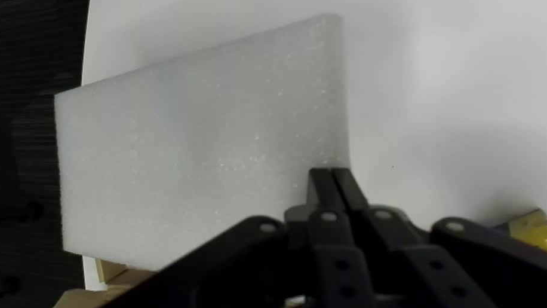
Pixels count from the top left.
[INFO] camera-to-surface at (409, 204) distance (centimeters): 34.9
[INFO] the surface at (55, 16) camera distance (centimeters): 143.5
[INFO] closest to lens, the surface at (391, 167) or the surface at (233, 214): surface at (233, 214)
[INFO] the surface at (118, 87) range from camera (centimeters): 26.1
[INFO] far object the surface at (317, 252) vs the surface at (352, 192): surface at (352, 192)
